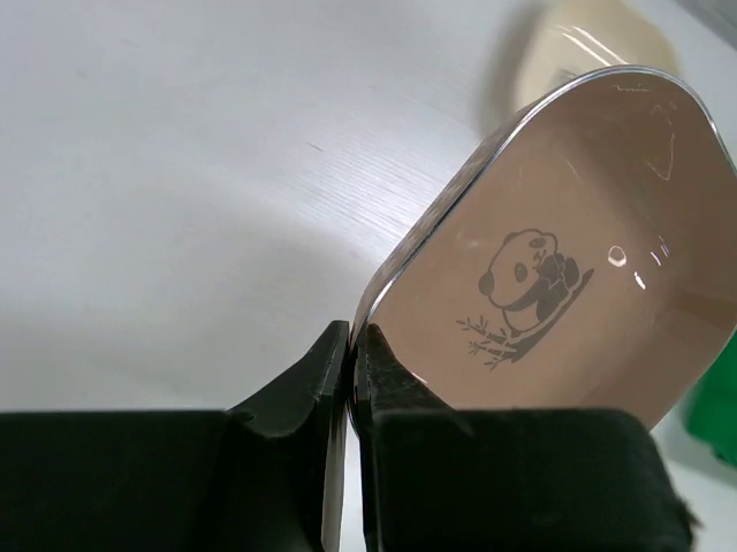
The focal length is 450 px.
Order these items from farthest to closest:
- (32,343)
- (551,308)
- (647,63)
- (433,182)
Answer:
(647,63) → (433,182) → (32,343) → (551,308)

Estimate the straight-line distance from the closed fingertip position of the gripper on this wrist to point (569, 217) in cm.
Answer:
8.8

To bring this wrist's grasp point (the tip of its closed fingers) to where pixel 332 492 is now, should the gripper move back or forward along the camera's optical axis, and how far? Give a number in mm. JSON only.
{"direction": "back", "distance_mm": 56}

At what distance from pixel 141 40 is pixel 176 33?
0.02m

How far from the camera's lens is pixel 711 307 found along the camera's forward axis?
17.2 cm

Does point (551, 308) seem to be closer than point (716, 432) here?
Yes

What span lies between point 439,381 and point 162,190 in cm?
22.1

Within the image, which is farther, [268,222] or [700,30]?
[700,30]

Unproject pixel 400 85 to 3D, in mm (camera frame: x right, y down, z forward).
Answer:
(21, -144, 328)

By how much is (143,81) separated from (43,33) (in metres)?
0.06

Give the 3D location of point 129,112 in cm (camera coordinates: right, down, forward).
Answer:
(-15.3, -10.7, 28.1)

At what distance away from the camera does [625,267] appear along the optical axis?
0.584 feet

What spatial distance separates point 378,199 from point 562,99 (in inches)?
7.91

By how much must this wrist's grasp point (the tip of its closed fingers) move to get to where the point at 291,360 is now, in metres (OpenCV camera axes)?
(-0.051, 0.039, 0.170)

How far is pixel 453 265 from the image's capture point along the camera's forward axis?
15.8cm

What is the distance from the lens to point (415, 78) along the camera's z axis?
331mm

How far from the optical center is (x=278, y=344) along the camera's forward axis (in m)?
0.32

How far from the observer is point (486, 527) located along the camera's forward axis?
29mm

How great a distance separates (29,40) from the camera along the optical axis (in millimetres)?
265

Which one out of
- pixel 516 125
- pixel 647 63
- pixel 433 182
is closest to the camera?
pixel 516 125

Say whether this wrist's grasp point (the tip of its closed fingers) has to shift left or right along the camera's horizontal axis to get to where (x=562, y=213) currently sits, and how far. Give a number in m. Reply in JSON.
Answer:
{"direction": "right", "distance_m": 0.075}

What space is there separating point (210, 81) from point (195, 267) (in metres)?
0.12

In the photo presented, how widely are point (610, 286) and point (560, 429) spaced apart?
170 mm

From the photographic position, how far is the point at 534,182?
0.15 metres

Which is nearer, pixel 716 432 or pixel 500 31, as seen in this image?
pixel 500 31

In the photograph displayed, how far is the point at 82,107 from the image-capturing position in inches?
10.78

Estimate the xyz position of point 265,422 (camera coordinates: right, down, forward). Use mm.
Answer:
(-17, 22, 71)
